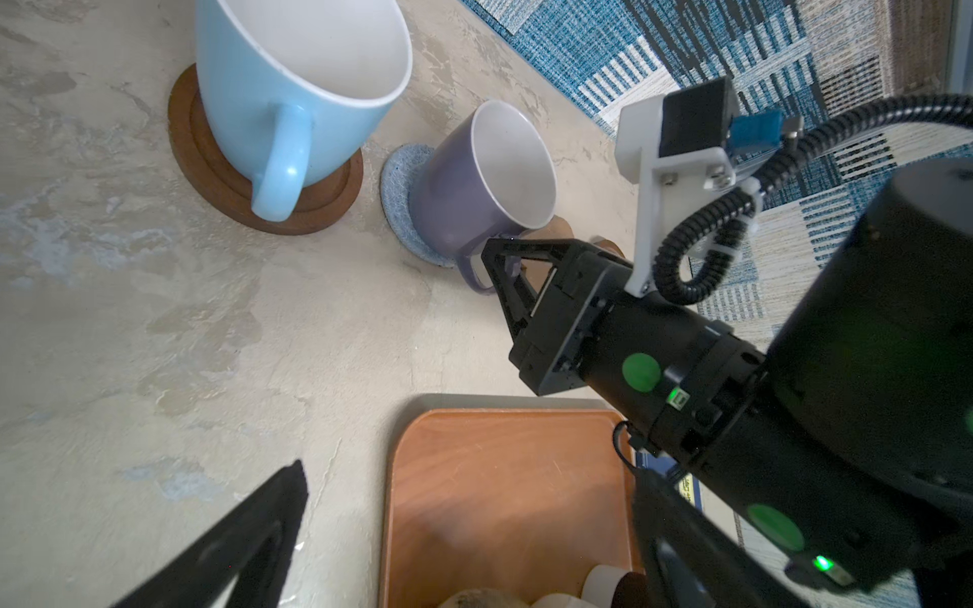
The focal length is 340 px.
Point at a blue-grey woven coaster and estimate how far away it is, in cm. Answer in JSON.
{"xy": [407, 161], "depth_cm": 28.3}
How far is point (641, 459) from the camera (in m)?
0.415
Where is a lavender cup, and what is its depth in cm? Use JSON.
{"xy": [484, 191], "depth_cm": 20.8}
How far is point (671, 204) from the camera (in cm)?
15.6
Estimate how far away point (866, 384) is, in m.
0.084
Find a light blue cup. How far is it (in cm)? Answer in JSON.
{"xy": [268, 83], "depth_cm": 12.4}
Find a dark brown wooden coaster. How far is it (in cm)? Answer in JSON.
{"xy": [326, 199], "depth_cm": 22.9}
